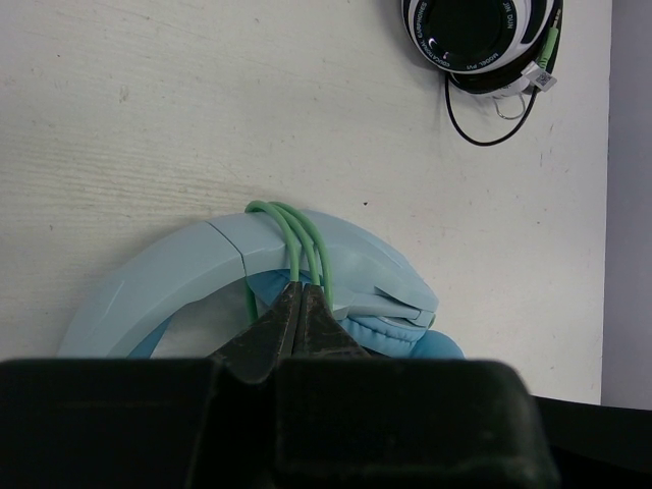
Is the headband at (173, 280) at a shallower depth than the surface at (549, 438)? No.
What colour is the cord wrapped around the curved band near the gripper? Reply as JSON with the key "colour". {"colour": "green"}
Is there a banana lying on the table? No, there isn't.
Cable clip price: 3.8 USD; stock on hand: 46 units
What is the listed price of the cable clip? The cable clip is priced at 3.8 USD.
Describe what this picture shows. A dark gripper reaches over a pale table towards light-blue headphones with a cord wound around their band, while a black and white pair of headphones lies near the top edge.
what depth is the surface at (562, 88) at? 46.3 centimetres.
